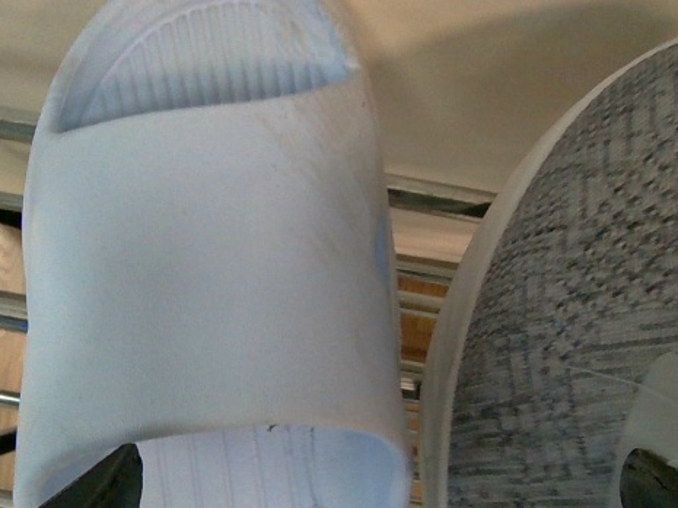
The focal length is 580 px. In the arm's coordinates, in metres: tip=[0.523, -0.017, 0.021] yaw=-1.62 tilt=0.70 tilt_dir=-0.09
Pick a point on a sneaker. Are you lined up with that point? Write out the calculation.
Sneaker: pixel (583, 356)
Where the gripper would land if lowered straight down: (363, 457)
Error right in the picture ≈ 0.039 m
Error up in the picture ≈ 0.020 m
Picture right, in the arm's axes = (cos(yaw), sin(yaw)) = (cos(-1.62), sin(-1.62)) = (-0.049, -0.999)
Picture up, in the arm's axes = (-sin(yaw), cos(yaw)) = (0.999, -0.049)
Move = error right × picture right + error up × picture up = 0.039 × (-0.049, -0.999) + 0.020 × (0.999, -0.049) = (0.018, -0.040) m
Target = tip + move = (0.523, -0.017) + (0.018, -0.040) = (0.541, -0.057) m
Distance to move = √(0.018² + (-0.040)²) = 0.044 m
Lined up (within 0.02 m)? 0.044 ≥ 0.02, so no
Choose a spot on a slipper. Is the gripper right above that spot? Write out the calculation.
Slipper: pixel (212, 256)
Where the gripper would land if lowered straight down: (363, 457)
Error right in the picture ≈ -0.034 m
Error up in the picture ≈ 0.041 m
Picture right, in the arm's axes = (cos(yaw), sin(yaw)) = (cos(-1.62), sin(-1.62)) = (-0.049, -0.999)
Picture up, in the arm's axes = (-sin(yaw), cos(yaw)) = (0.999, -0.049)
Move = error right × picture right + error up × picture up = -0.034 × (-0.049, -0.999) + 0.041 × (0.999, -0.049) = (0.043, 0.032) m
Target = tip + move = (0.523, -0.017) + (0.043, 0.032) = (0.566, 0.015) m
Distance to move = √(0.043² + 0.032²) = 0.054 m
Lined up (within 0.02 m)? 0.054 ≥ 0.02, so no
